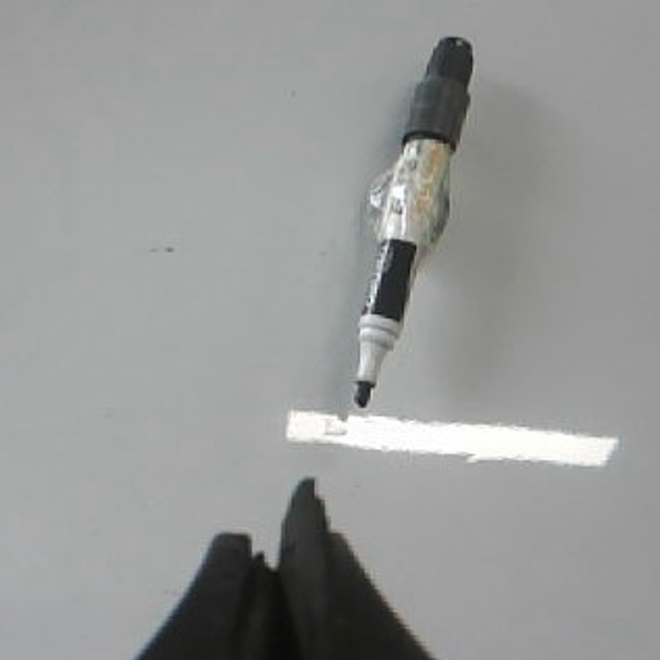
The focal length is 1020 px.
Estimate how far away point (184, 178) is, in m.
0.38
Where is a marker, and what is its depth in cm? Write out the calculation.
Pixel: (409, 198)
Edges: (375, 384), (438, 44)
Size in pixels = sqrt((438 - 375)^2 + (384 - 44)^2) = 346 px
Real size ≈ 12.6 cm
Distance = focal length * real size / size in pixels = 1020 * 12.6 / 346 = 37.1 cm
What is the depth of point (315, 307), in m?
0.37
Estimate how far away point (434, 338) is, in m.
0.38
